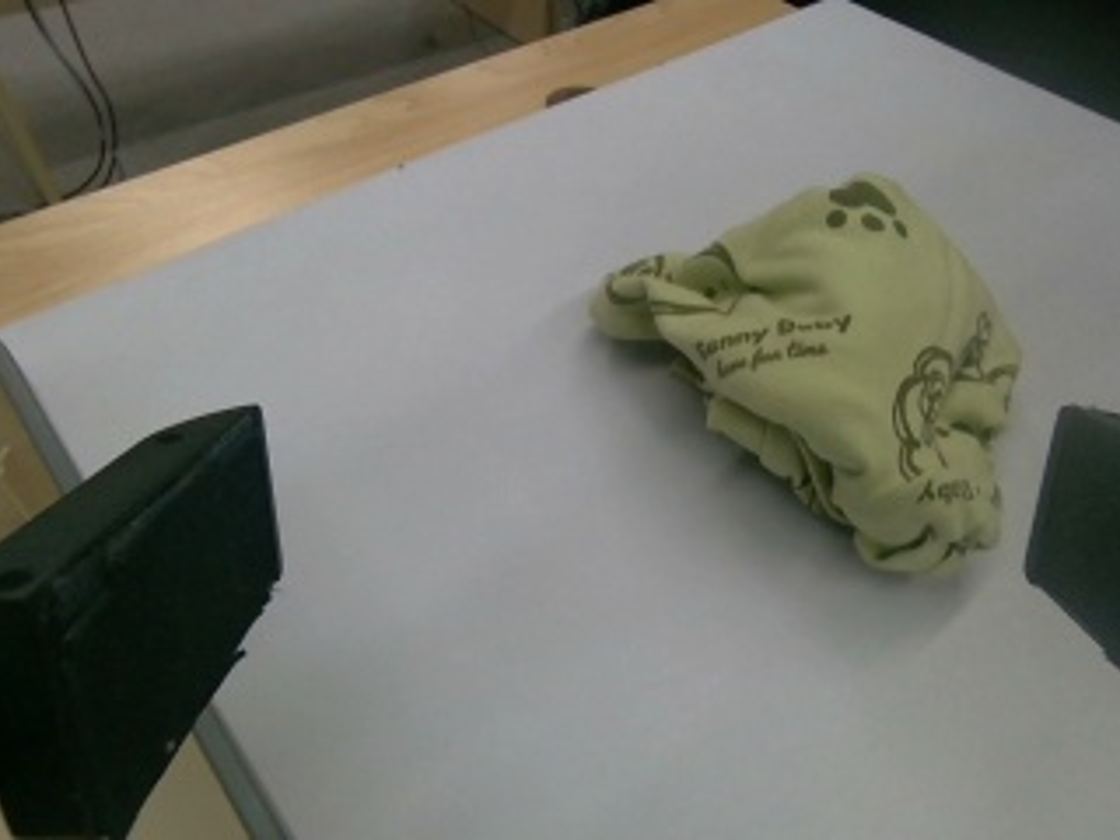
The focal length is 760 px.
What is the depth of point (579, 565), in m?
0.262
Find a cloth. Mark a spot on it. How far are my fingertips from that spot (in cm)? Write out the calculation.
Where the fingertips would meet: at (638, 433), depth ~ 11.2 cm
Cloth: at (834, 369), depth ~ 22.1 cm
Forward = object depth - fingertip depth = 22.1 - 11.2 = 10.9 cm
Right of the fingertips ~ 6.7 cm
Down from the fingertips ~ -1.7 cm
Distance = sqrt(forward**2 + right**2 + down**2) = sqrt(10.9**2 + 6.7**2 + (-1.7)**2) = 12.9 cm
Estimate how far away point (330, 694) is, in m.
0.228
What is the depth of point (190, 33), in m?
1.886
